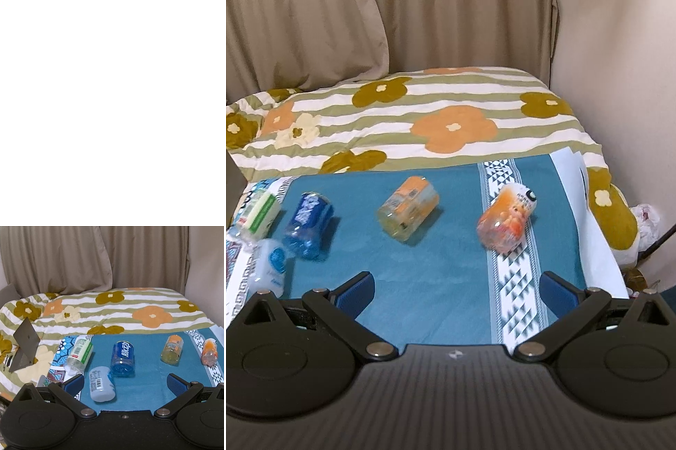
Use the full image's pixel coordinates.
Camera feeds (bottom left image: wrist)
**Question:** The length of the blue cup seen at (123, 359) is what?
1. 6 centimeters 2. 10 centimeters
**Answer:** 2.

**Question:** I'd like to know the width of the blue cup seen at (123, 359).
1. 12 centimeters 2. 6 centimeters
**Answer:** 2.

**Question:** which of the pale grey cup seen at (101, 383) and the teal cloth seen at (148, 381) does the camera see from farther away
1. the teal cloth 2. the pale grey cup
**Answer:** 1.

